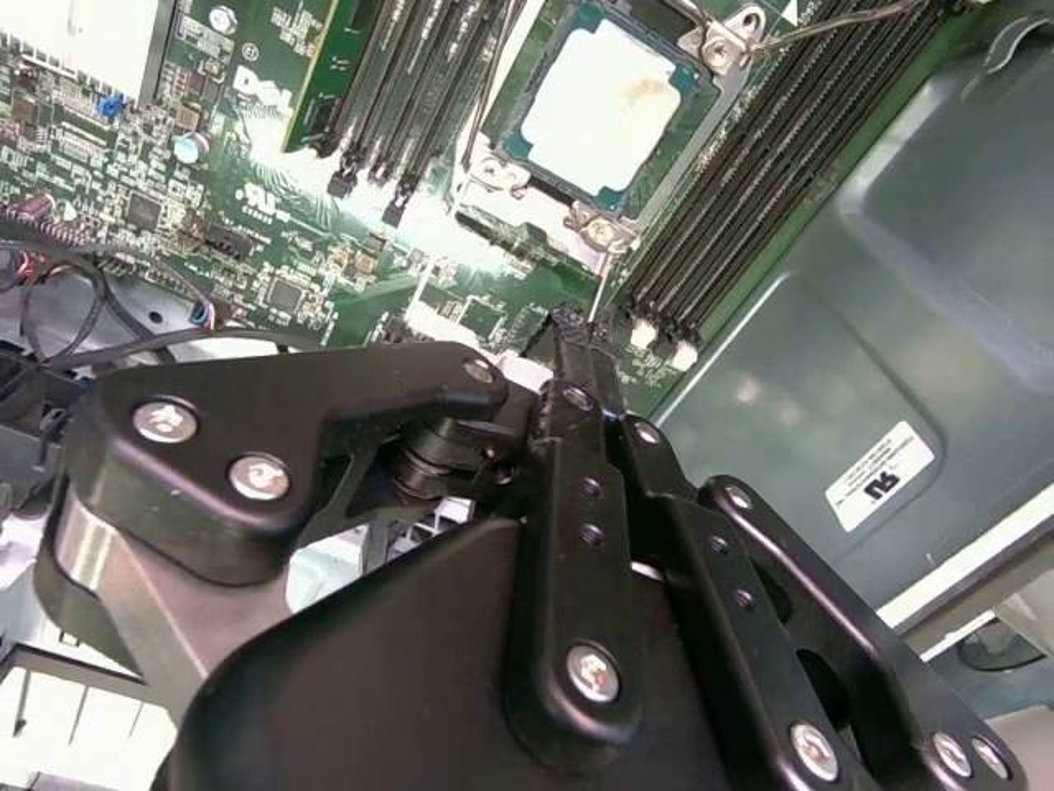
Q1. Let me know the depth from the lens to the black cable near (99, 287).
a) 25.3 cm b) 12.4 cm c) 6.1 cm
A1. a)

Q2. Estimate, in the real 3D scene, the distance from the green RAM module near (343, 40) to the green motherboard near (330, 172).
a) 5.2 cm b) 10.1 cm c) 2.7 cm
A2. a)

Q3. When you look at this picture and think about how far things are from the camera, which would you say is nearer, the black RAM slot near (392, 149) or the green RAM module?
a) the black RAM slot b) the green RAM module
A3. b)

